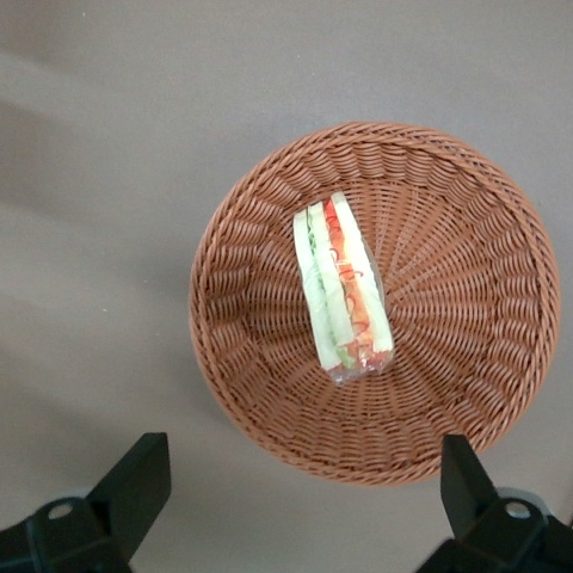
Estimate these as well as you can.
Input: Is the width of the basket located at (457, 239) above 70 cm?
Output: no
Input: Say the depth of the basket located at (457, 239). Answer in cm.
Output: 39.4 cm
